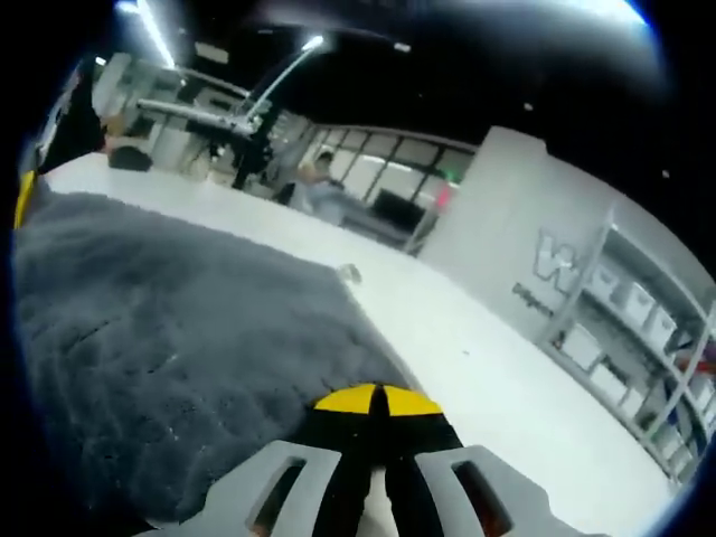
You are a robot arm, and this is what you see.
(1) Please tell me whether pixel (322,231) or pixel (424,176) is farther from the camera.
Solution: pixel (424,176)
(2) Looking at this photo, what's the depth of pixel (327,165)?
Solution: roughly 9.3 feet
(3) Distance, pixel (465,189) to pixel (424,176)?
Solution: roughly 4.5 feet
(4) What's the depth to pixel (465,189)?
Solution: roughly 8.1 feet
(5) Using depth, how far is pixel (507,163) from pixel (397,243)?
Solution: roughly 5.4 feet
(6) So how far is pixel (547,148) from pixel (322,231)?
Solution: roughly 9.7 feet
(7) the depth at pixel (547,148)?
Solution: roughly 6.3 feet
